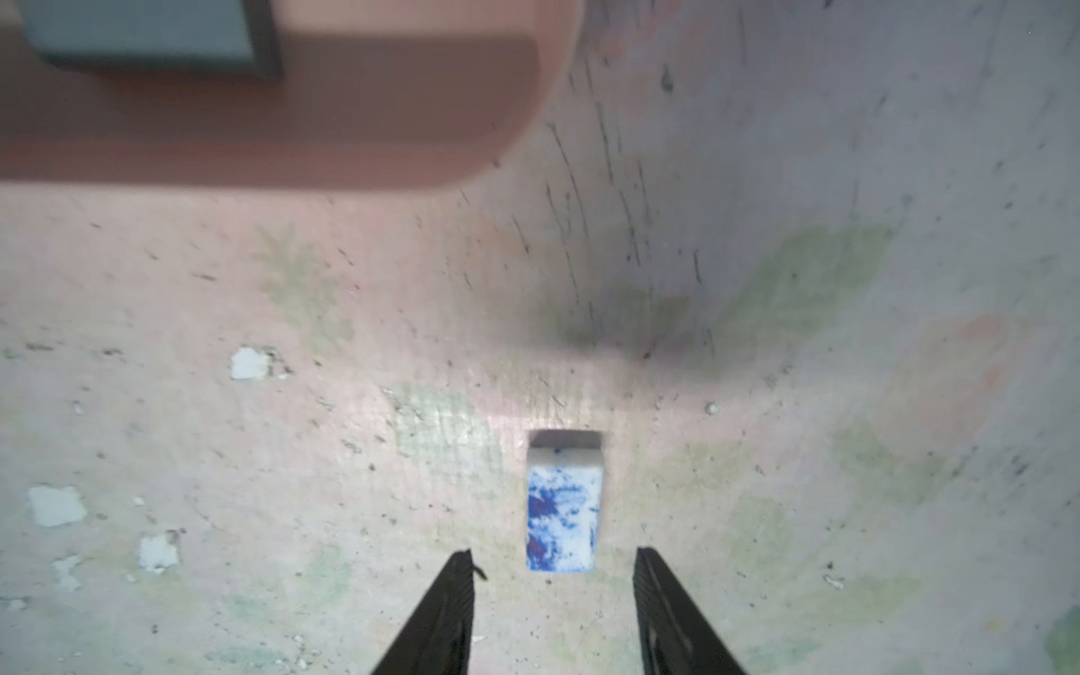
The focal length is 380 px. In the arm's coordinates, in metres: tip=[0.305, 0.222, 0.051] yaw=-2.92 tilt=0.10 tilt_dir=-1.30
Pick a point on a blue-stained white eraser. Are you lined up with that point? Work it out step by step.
Blue-stained white eraser: at (564, 469)
Going straight down, the gripper lands at: (546, 479)
Gap right in the picture ~ 0.006 m
Gap up in the picture ~ 0.004 m
Picture right, in the arm's axes = (cos(yaw), sin(yaw)) = (cos(-2.92), sin(-2.92)) = (-0.976, -0.220)
Picture up, in the arm's axes = (-sin(yaw), cos(yaw)) = (0.220, -0.976)
Move = gap right * picture right + gap up * picture up = 0.006 * (-0.976, -0.220) + 0.004 * (0.220, -0.976) = (-0.005, -0.005) m
New position = tip + move = (0.305, 0.222) + (-0.005, -0.005) = (0.300, 0.217) m
Distance to move = sqrt((-0.005)**2 + (-0.005)**2) = 0.007 m
Lined up (within 0.02 m)? 0.007 < 0.02, so yes
